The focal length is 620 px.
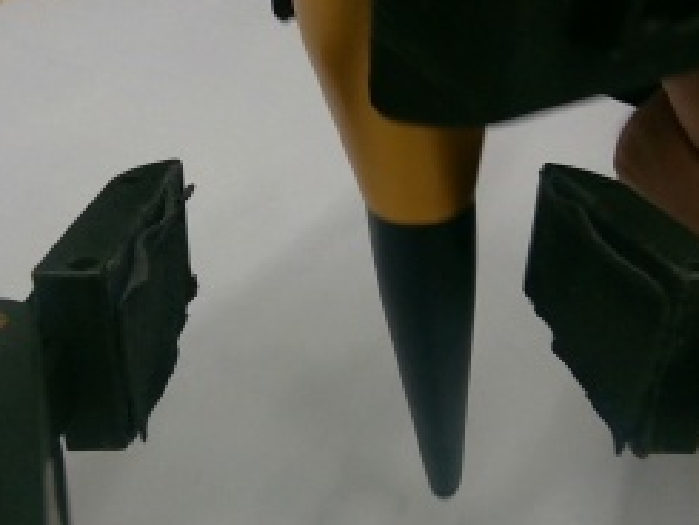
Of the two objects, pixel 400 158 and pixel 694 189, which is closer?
pixel 400 158

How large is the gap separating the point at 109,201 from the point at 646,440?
82 millimetres

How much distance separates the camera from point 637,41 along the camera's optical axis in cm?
6.2

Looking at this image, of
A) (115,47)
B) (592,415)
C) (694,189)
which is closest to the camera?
(694,189)

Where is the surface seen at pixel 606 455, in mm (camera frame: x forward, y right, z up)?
(213, 85, -64)

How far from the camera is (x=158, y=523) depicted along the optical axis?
0.547ft

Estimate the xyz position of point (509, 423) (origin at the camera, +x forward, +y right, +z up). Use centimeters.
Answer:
(21.6, 5.4, -5.4)

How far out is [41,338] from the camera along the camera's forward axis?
73mm

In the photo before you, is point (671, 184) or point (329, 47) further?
point (671, 184)

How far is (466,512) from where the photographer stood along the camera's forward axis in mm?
188

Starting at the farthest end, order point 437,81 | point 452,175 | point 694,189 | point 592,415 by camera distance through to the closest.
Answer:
point 592,415 → point 694,189 → point 452,175 → point 437,81

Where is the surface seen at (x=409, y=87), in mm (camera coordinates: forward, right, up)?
(62, 6, 18)

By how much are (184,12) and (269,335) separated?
323 mm

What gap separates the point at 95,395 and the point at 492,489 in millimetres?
149

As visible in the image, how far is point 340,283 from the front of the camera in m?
0.255

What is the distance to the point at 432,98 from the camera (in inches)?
2.42

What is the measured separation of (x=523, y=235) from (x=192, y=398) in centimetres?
18.1

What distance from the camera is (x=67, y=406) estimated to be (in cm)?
7.6

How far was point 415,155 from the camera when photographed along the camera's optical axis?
0.079m

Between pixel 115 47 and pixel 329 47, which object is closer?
pixel 329 47

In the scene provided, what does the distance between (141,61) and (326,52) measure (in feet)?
1.124

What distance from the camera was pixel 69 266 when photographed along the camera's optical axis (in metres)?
0.074

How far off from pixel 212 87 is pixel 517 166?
18.6 centimetres
